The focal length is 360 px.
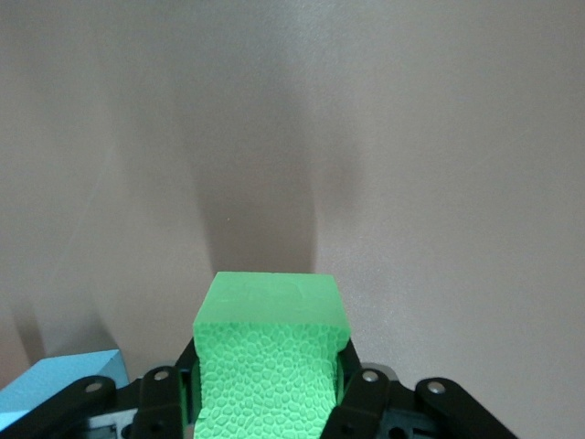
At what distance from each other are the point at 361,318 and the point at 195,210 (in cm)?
12.9

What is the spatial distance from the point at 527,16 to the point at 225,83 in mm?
175

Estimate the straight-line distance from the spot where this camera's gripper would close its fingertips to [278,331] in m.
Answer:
0.043

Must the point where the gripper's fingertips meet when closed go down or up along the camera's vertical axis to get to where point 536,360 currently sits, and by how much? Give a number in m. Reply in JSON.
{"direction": "down", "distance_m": 0.029}

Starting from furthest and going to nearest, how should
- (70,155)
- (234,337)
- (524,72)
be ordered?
1. (70,155)
2. (524,72)
3. (234,337)

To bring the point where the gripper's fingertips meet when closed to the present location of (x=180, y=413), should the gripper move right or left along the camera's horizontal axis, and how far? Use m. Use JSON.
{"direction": "left", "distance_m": 0.020}

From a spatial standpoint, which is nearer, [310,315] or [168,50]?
[310,315]

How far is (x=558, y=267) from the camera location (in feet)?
0.727

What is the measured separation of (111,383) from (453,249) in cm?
19.6

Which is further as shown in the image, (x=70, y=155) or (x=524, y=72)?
(x=70, y=155)

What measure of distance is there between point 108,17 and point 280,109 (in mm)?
114

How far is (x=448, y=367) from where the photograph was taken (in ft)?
0.779

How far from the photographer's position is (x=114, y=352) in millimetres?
244

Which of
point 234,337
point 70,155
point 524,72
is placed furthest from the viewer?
point 70,155

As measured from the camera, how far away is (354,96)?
8.20 inches

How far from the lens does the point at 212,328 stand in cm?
12.7

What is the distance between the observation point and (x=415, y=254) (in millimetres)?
224

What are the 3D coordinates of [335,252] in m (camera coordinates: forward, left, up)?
(0.226, -0.025, -0.019)

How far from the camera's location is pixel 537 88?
203 millimetres

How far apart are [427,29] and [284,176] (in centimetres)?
11.7

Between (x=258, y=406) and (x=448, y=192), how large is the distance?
16.2 cm

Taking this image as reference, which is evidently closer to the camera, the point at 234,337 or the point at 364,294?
the point at 234,337

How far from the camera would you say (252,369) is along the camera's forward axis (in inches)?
5.06

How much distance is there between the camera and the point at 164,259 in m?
0.233

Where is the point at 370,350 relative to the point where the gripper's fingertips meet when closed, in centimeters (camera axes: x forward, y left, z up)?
(7.4, -6.1, -2.4)

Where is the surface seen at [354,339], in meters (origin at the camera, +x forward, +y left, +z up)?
(0.237, -0.039, -0.078)

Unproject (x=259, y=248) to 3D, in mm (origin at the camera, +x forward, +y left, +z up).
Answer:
(228, 23, -16)
